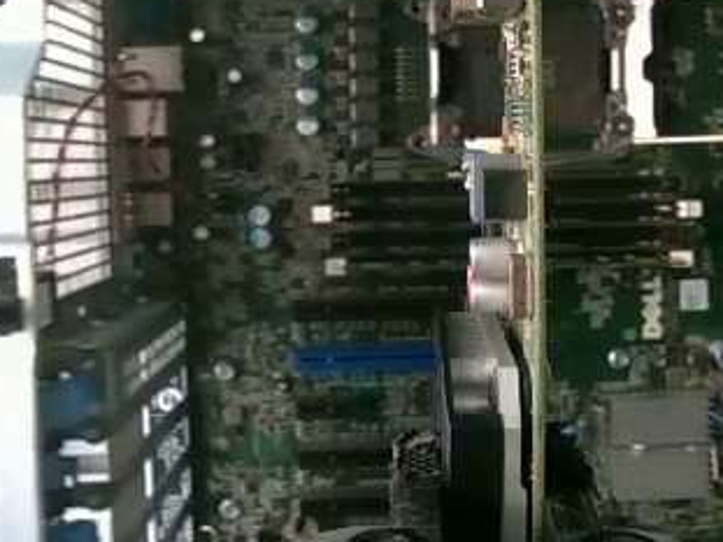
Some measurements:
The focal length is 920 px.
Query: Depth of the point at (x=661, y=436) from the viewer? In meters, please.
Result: Looks like 0.381 meters.
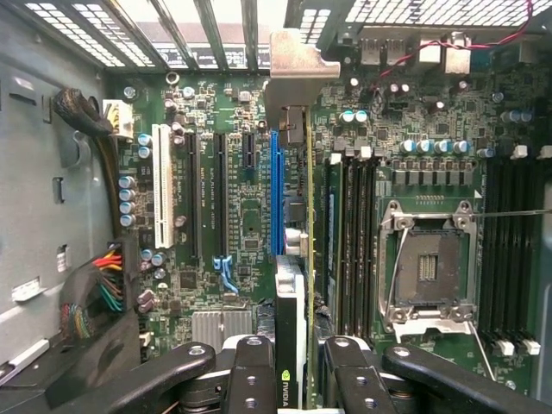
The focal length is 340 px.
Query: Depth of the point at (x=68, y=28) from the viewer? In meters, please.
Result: Looks like 0.168 meters.
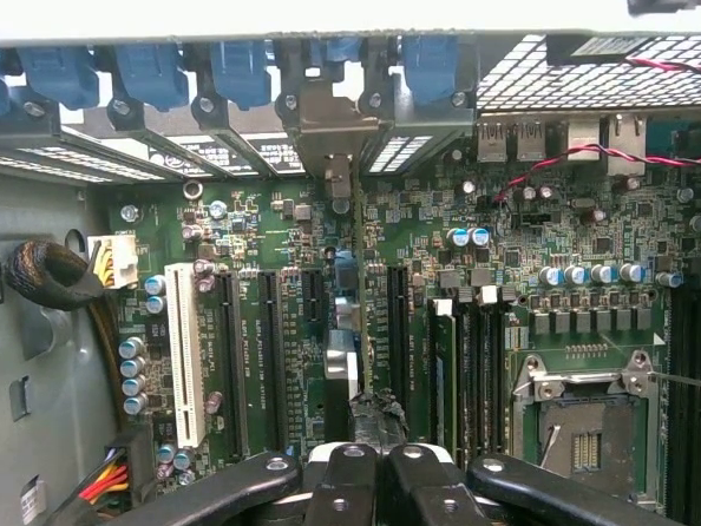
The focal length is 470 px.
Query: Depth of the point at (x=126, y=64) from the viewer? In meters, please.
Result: Looks like 0.097 meters.
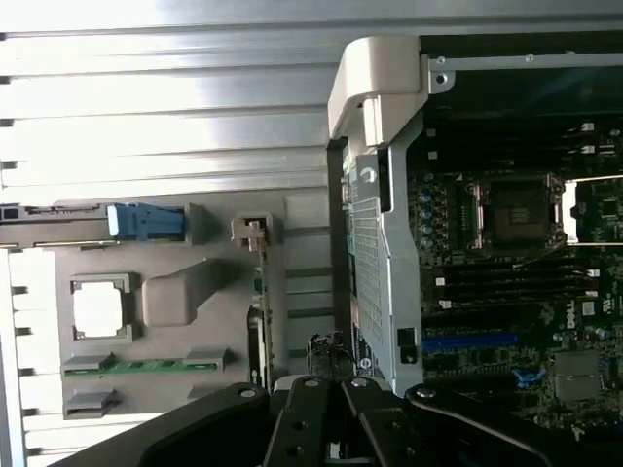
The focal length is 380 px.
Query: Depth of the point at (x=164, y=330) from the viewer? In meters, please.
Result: Looks like 0.364 meters.
